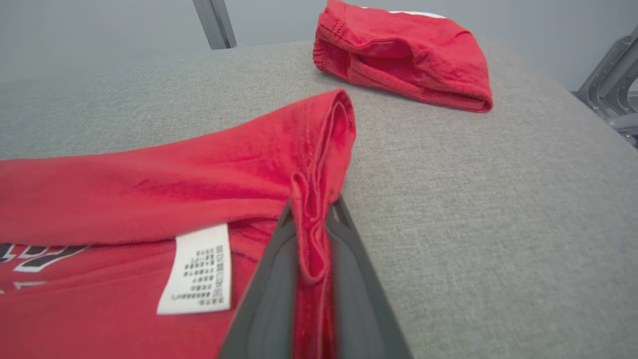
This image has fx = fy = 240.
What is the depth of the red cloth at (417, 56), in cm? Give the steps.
True span ≈ 14.3 cm
Edge pixels: (315, 37), (487, 70)
Span in pixels = √((487 - 315)² + (70 - 37)²) = 175 px
Distance from the camera = focal length × true span / span in pixels = 240 × 14.3 / 175 = 19.6 cm
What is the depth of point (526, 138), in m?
0.174
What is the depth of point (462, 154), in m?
0.166
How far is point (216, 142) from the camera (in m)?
0.147
